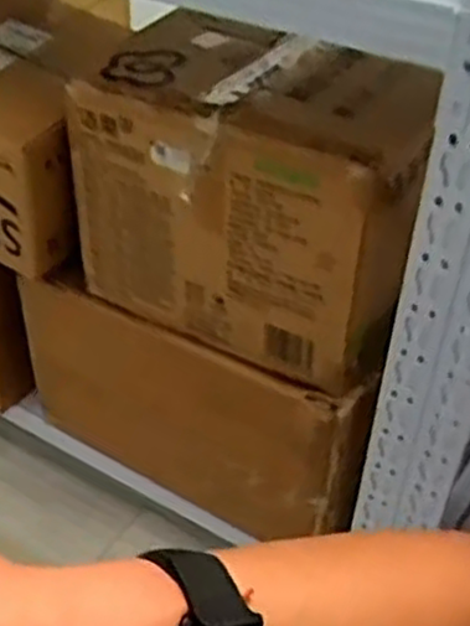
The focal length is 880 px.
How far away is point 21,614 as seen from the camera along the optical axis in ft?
0.984

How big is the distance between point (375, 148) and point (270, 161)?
0.119 m

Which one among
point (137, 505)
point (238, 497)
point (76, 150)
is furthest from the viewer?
point (137, 505)

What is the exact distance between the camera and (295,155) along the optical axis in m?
0.877

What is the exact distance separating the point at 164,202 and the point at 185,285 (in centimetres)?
11.5

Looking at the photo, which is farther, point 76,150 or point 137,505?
point 137,505

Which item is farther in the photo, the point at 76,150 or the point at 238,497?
the point at 238,497

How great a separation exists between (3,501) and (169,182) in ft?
2.389

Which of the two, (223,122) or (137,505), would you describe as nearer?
(223,122)

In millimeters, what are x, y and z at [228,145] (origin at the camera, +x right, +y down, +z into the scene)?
(-8, -164, 904)

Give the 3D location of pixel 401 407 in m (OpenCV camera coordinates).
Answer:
(0.179, 0.104, 0.979)

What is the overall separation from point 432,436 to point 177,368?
0.335m

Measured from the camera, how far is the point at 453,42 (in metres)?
0.739

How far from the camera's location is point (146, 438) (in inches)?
49.15

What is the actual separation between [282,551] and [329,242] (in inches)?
22.37

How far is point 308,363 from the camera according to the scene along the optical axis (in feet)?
3.359

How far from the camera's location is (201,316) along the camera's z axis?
106.0 cm

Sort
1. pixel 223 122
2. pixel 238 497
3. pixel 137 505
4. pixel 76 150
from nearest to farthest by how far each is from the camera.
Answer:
pixel 223 122, pixel 76 150, pixel 238 497, pixel 137 505

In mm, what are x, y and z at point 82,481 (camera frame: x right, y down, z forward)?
(-263, 291, 1486)

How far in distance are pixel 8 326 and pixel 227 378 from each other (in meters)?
0.370

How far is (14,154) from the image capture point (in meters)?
1.025

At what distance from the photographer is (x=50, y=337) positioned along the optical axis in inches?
48.16

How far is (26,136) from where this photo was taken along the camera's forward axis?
39.84 inches
